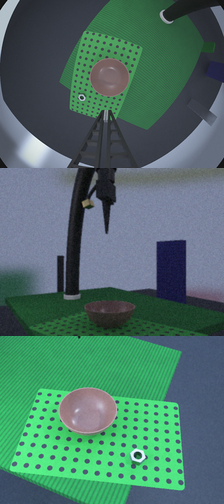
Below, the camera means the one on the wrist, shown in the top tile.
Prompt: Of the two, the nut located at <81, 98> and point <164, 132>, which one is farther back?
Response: point <164, 132>

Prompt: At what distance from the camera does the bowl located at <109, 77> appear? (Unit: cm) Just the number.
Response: 41.2

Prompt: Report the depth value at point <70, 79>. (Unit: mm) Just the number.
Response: 418

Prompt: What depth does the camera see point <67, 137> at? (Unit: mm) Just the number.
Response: 1835

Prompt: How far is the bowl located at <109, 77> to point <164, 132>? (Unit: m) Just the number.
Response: 2.475

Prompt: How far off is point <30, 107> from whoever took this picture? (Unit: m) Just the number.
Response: 1.561

